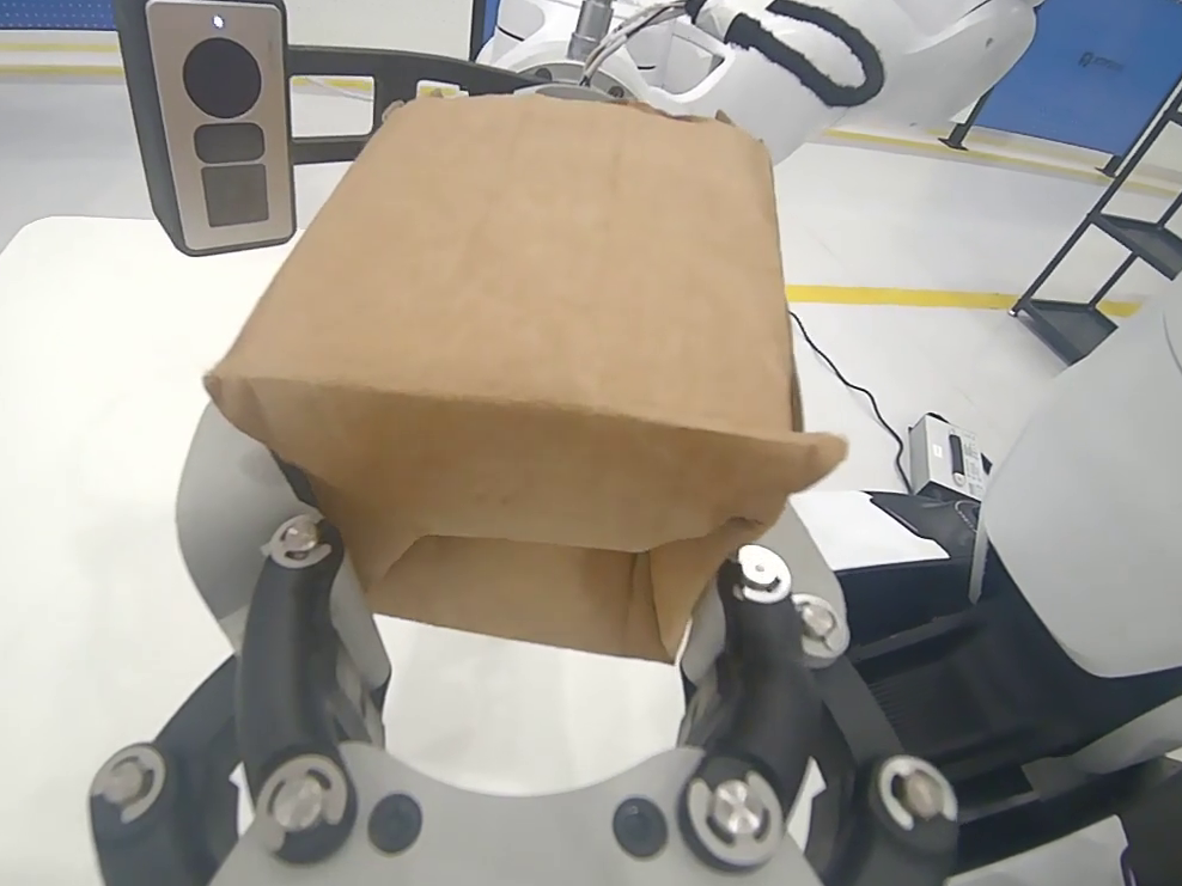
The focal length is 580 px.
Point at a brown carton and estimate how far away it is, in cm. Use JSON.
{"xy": [519, 356], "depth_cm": 7.9}
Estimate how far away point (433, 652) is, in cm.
31.3
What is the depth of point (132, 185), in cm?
172.3
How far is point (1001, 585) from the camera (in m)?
0.61
